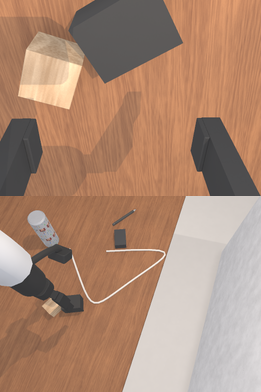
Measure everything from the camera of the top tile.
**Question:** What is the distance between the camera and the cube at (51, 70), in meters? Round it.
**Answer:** 0.19 m.

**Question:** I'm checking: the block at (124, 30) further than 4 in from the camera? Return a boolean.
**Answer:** True

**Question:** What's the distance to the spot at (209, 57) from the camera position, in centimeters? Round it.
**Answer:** 23 cm.

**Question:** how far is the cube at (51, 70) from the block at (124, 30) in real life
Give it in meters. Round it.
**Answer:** 0.06 m.

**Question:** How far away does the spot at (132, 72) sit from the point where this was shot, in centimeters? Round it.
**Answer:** 23 cm.

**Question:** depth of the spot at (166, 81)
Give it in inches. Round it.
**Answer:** 9 in.

